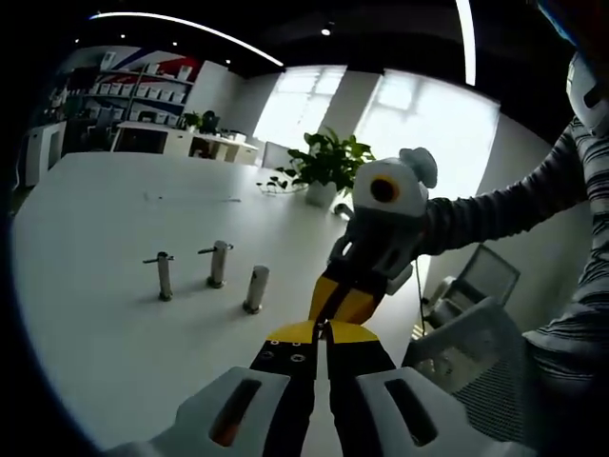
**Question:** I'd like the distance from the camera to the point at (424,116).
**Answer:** Looks like 2056 millimeters.

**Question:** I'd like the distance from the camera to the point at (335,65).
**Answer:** Looks like 2739 millimeters.

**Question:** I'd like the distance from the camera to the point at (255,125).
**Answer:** Looks like 4013 millimeters.

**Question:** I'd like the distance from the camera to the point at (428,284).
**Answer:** Looks like 2119 millimeters.

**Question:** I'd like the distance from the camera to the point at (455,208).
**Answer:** Looks like 245 millimeters.

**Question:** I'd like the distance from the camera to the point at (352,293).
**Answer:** Looks like 153 millimeters.

